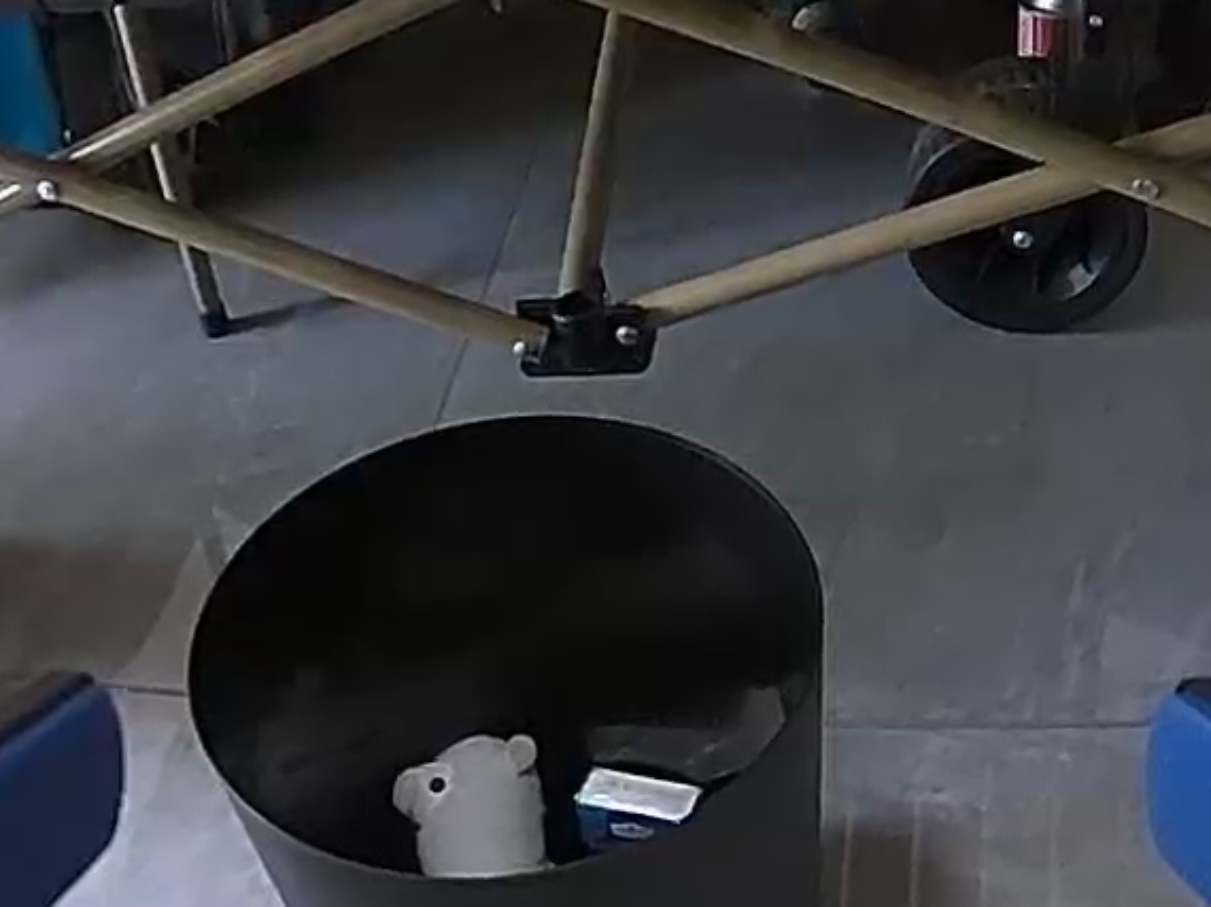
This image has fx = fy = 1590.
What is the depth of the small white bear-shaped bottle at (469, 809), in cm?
67.8
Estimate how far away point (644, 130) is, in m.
1.35
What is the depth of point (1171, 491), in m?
0.92
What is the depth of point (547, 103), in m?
1.41
